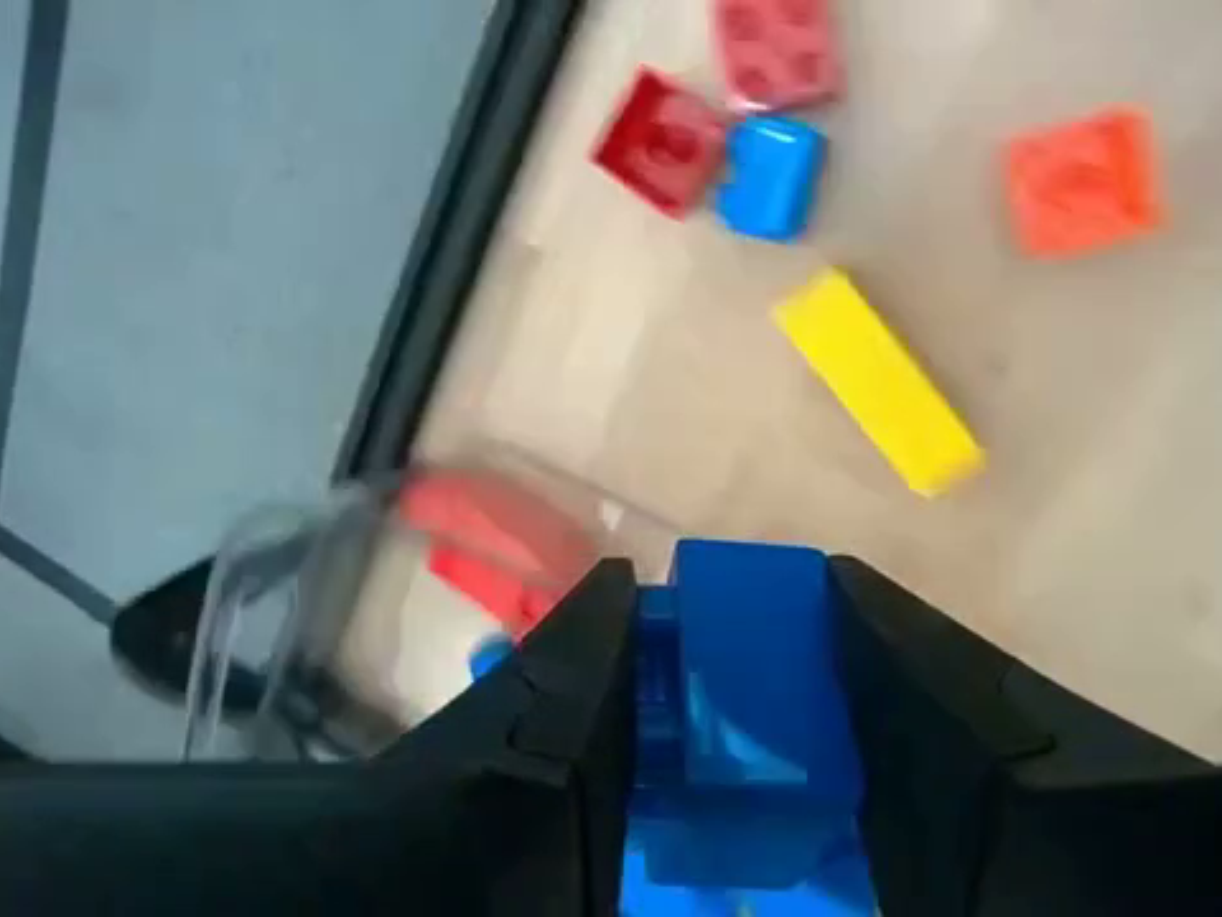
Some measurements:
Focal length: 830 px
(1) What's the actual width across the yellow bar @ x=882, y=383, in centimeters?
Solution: 2.5 cm.
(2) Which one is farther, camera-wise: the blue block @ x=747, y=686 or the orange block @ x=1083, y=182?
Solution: The orange block.
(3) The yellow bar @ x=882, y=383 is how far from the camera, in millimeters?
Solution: 251 mm.
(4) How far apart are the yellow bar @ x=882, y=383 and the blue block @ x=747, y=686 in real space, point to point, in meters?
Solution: 0.181 m.
